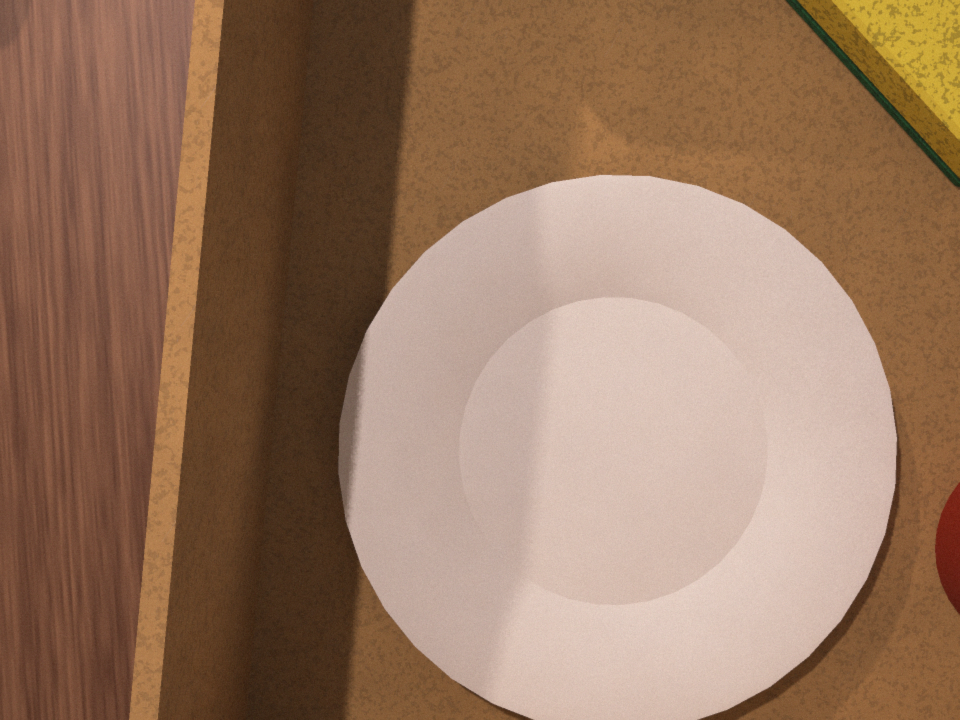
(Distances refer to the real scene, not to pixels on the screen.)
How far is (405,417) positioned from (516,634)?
0.287 feet

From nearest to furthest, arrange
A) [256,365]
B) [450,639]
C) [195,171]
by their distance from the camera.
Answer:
[195,171] → [256,365] → [450,639]

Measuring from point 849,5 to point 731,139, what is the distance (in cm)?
5.9

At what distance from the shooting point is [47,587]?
383mm

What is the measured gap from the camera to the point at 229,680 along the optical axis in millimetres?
345

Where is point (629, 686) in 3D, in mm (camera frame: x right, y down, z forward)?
(53, 117, 368)

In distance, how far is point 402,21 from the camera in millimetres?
374

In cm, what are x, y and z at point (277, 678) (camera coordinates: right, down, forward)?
(-7.5, 11.8, 38.0)

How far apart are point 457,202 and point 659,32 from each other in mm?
96

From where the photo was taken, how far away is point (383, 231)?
1.234 feet

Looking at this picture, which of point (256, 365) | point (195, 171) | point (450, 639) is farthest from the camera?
point (450, 639)

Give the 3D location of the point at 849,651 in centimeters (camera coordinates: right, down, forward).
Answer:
(13.7, 10.8, 38.0)

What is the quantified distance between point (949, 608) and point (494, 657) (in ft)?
0.555

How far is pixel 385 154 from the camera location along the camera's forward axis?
376 mm

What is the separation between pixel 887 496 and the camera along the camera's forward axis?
1.192 ft

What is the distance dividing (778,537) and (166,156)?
0.862 feet

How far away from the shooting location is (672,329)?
373 millimetres

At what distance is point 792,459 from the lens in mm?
371

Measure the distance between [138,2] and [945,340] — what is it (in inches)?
12.63

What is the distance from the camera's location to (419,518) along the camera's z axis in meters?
0.368

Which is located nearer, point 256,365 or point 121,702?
point 256,365

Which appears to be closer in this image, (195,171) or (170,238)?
(195,171)
